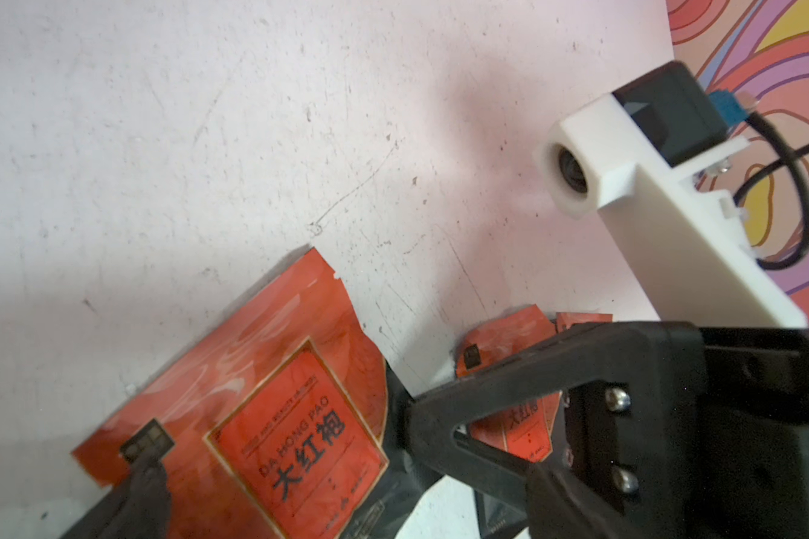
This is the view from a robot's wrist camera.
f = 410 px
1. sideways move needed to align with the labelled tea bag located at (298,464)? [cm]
1.4 cm to the left
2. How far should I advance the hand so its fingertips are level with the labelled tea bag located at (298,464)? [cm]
about 1.6 cm
